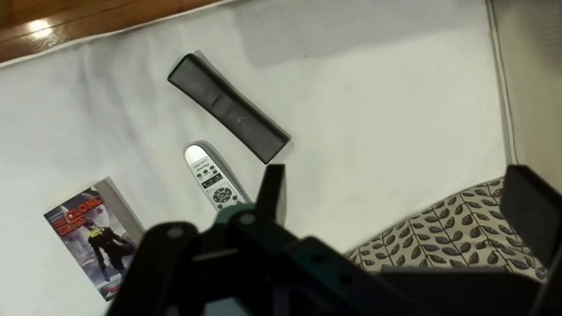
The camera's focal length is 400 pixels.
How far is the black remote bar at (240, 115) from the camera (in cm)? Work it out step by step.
True span ≈ 19.3 cm
Endpoints: (178, 62), (280, 150)
Span in the image = √((280 − 178)² + (150 − 62)²) = 135 px
Distance = focal length × true span / span in the image = 400 × 19.3 / 135 = 57.2 cm
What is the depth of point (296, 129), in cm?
60.3
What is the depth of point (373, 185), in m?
0.615
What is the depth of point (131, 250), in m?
0.631
